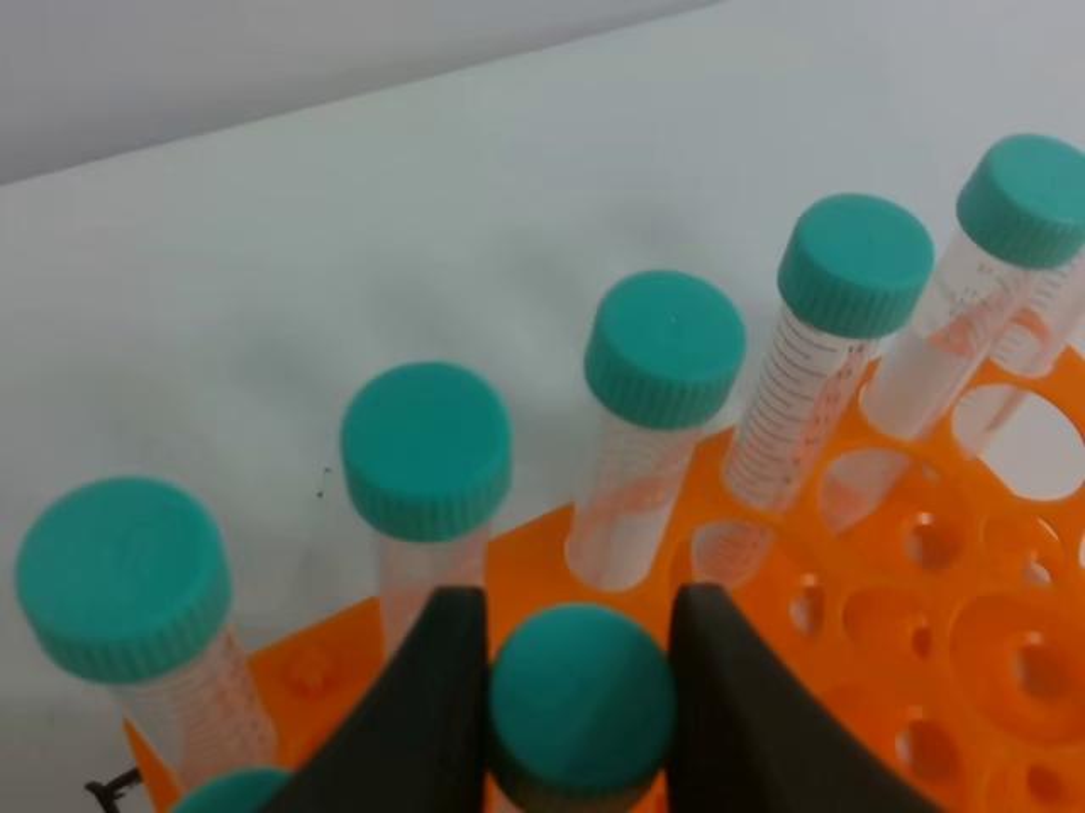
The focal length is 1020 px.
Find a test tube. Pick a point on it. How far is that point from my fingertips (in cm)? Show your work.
Where the fingertips would meet: at (578, 663), depth ≈ 12.4 cm
Test tube: at (580, 702), depth ≈ 10.7 cm
Forward = object depth - fingertip depth = 10.7 - 12.4 = -1.7 cm
Right of the fingertips ≈ 0.0 cm
Down from the fingertips ≈ 0.0 cm
Distance = √(forward² + right² + down²) = √((-1.7)² + 0.0² + 0.0²) = 1.7 cm
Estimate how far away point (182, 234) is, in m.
0.33
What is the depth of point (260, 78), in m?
0.36
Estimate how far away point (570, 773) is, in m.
0.10
